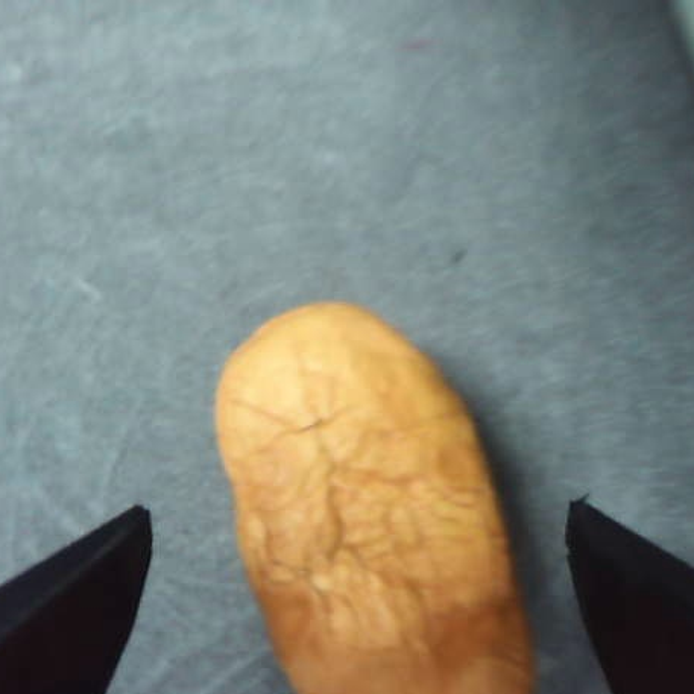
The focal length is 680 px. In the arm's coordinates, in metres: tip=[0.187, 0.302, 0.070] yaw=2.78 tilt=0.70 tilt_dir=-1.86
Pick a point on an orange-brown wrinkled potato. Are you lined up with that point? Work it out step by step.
Orange-brown wrinkled potato: pixel (374, 542)
Spot straight below the gripper: (365, 529)
Offset right in the image ≈ 0.002 m
Offset up in the image ≈ -0.002 m
Image right, in the arm's axes = (cos(yaw), sin(yaw)) = (cos(2.78), sin(2.78)) = (-0.935, 0.354)
Image up, in the arm's axes = (-sin(yaw), cos(yaw)) = (-0.354, -0.935)
Move = offset right * image right + offset up * image up = 0.002 * (-0.935, 0.354) + (-0.002) * (-0.354, -0.935) = (-0.001, 0.003) m
New position = tip + move = (0.187, 0.302) + (-0.001, 0.003) = (0.186, 0.305) m
Length of the move = sqrt((-0.001)^2 + 0.003^2) = 0.003 m
Lined up (within 0.02 m)? 0.003 < 0.02, so yes
